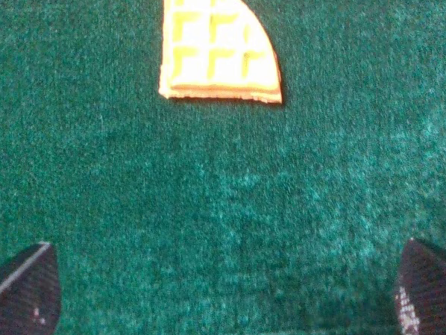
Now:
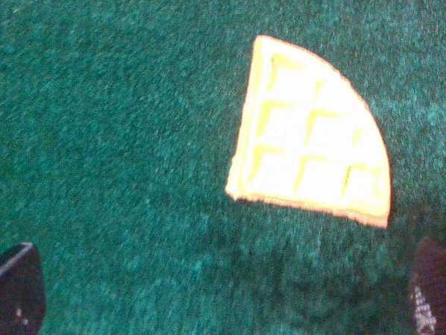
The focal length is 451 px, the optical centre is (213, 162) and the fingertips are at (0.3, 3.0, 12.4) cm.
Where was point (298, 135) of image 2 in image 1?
[204, 35]
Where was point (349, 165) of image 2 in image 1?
[244, 51]
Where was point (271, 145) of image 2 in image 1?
[185, 46]
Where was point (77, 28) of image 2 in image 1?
out of view
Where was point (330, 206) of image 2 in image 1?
[235, 85]
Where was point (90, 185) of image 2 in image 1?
[53, 110]
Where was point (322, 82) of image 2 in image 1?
out of view
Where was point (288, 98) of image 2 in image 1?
[192, 8]
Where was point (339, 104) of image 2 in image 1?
[229, 7]
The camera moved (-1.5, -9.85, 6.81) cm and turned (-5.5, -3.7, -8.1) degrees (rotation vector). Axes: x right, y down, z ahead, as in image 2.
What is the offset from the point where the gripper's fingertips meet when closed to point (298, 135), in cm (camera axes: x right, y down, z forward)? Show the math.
Same point in image 1: (204, 35)
Lens distortion: small
Corrected for the turn = (204, 35) rotated by (5.5, 3.7, 8.1) degrees = (255, -11)
Parallax in y = -11 - 135 = -146 px
Pixels from centre = -11 - 162 = -173 px
Depth = (focal length * move down - pixels from centre * move ahead) / parallax = (451 * (-9.85) - (-173) * 6.81) / (-146) = (-4442.35 - (-1178.13)) / (-146) = -3264.22 / (-146) = 22.4 cm
Right of the camera = (x - centre x) * depth / focal length = (298 - 213) * 22.4 / 451 = 4.2 cm
Down from the camera = (y - centre y) * depth / focal length = (135 - 162) * 22.4 / 451 = -1.3 cm
Offset = (right, down, depth) - fingertips = (4.2, -1.3, 22.4) - (0.3, 3.0, 12.4) = (3.9, -4.3, 10.0) cm
Between the fingers? no
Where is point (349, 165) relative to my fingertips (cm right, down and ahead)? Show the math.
Same point in image 1: (244, 51)
Lens distortion: small
Corrected for the turn = (244, 51) rotated by (5.5, 3.7, 8.1) degrees = (294, 11)
Parallax in y = 11 - 165 = -154 px
Pixels from centre = 11 - 162 = -151 px
Depth = (focal length * move down - pixels from centre * move ahead) / parallax = (451 * (-9.85) - (-151) * 6.81) / (-154) = (-4442.35 - (-1028.31)) / (-154) = -3414.04 / (-154) = 22.2 cm
Right of the camera = (x - centre x) * depth / focal length = (349 - 213) * 22.2 / 451 = 6.7 cm
Down from the camera = (y - centre y) * depth / focal length = (165 - 162) * 22.2 / 451 = 0.1 cm
Offset = (right, down, depth) - fingertips = (6.7, 0.1, 22.2) - (0.3, 3.0, 12.4) = (6.4, -2.9, 9.8) cm
Between the fingers? no
